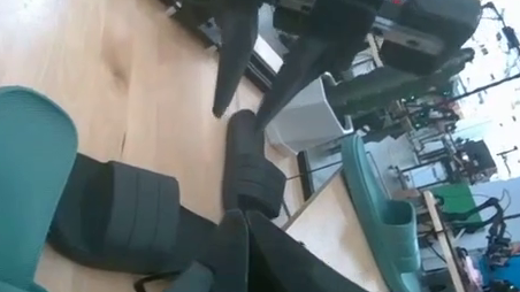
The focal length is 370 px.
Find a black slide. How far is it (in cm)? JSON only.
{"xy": [120, 219], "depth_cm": 30.5}
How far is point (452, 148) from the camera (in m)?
3.612
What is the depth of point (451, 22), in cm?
18.9
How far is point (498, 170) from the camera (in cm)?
346.4
